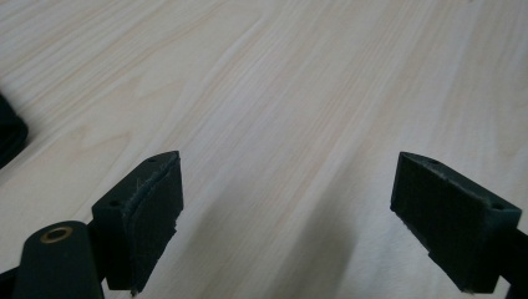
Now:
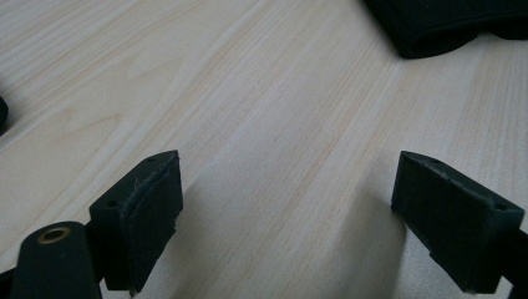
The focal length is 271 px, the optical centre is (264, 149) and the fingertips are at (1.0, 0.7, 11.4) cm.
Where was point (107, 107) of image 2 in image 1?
[118, 126]
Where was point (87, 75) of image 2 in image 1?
[97, 93]
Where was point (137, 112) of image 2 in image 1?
[146, 131]
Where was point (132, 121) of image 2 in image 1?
[141, 139]
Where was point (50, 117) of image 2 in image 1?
[65, 134]
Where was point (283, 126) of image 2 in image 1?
[277, 146]
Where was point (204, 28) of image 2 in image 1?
[205, 48]
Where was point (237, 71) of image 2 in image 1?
[236, 93]
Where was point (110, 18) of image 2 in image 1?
[115, 35]
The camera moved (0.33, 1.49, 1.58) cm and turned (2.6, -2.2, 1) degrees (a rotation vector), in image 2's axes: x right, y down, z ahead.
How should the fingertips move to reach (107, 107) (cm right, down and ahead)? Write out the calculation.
Match in image 1: (118, 126)
Lens distortion: small
With the camera's turn undone = (118, 126) rotated by (-2.6, 2.2, -1) degrees = (131, 141)
Disparity in y = 141 - 107 = 34 px
Pixels from centre = 141 - 149 = -8 px
Depth = (focal length × move down - pixels from centre × move ahead) / disparity = (271 × 1.49 - (-8) × 1.58) / 34 = (403.79 - (-12.64)) / 34 = 416.43 / 34 = 12.2 cm
Right of the camera = (x - centre x) × depth / focal length = (107 - 264) × 12.2 / 271 = -7.1 cm
Down from the camera = (y - centre y) × depth / focal length = (107 - 149) × 12.2 / 271 = -1.9 cm
Offset = (right, down, depth) - fingertips = (-7.1, -1.9, 12.2) - (1.0, 0.7, 11.4) = (-8.1, -2.6, 0.8) cm
Between the fingers? no
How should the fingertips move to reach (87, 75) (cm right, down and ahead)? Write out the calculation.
Match in image 1: (97, 93)
Lens distortion: small
With the camera's turn undone = (97, 93) rotated by (-2.6, 2.2, -1) degrees = (111, 110)
Disparity in y = 110 - 75 = 35 px
Pixels from centre = 110 - 149 = -39 px
Depth = (focal length × move down - pixels from centre × move ahead) / disparity = (271 × 1.49 - (-39) × 1.58) / 35 = (403.79 - (-61.62)) / 35 = 465.41 / 35 = 13.3 cm
Right of the camera = (x - centre x) × depth / focal length = (87 - 264) × 13.3 / 271 = -8.7 cm
Down from the camera = (y - centre y) × depth / focal length = (75 - 149) × 13.3 / 271 = -3.6 cm
Offset = (right, down, depth) - fingertips = (-8.7, -3.6, 13.3) - (1.0, 0.7, 11.4) = (-9.7, -4.3, 1.9) cm
Between the fingers? no
